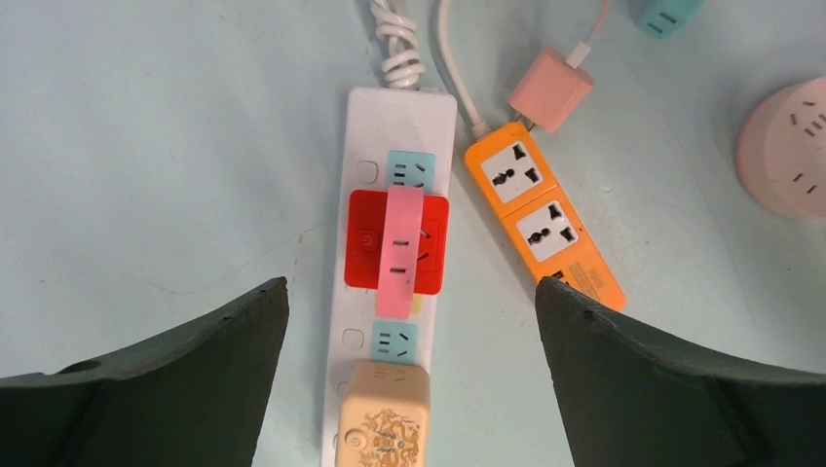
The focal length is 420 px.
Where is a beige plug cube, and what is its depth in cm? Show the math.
Position in the image: (386, 406)
Opposite edges: (341, 412), (428, 421)
Apparent size = sqrt((428 - 341)^2 + (421 - 412)^2) = 87 px
Physical size ≈ 5.4 cm
Distance from the camera = focal length * physical size / apparent size = 420 * 5.4 / 87 = 26.1 cm
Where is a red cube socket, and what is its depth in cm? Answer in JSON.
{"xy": [368, 201], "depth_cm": 24.8}
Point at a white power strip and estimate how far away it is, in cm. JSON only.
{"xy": [399, 121], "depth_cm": 29.9}
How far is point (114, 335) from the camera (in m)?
0.359
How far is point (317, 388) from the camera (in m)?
0.353
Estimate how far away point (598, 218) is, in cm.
32.7
